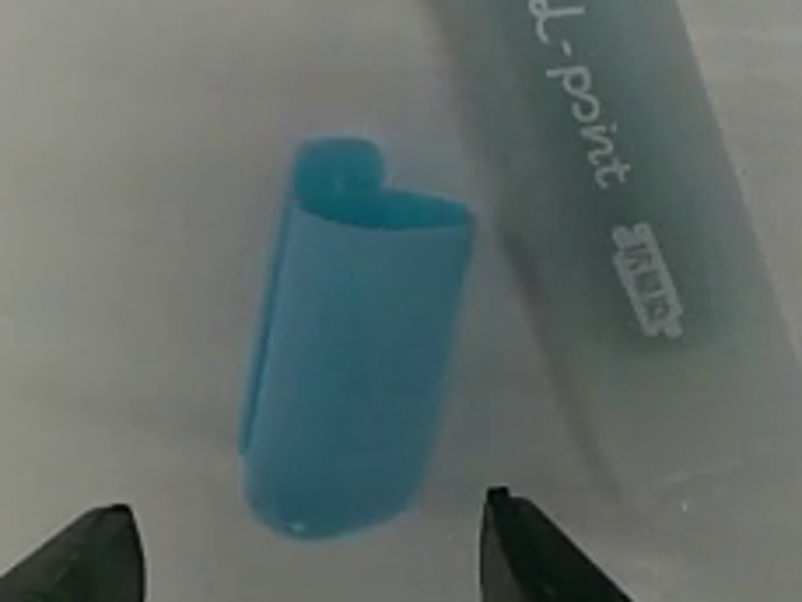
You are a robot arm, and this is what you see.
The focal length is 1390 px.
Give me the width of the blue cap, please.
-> 0.9 inches.
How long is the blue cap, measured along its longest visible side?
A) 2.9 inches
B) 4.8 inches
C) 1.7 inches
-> C) 1.7 inches
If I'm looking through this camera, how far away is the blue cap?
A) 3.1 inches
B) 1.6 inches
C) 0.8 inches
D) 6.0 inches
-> D) 6.0 inches
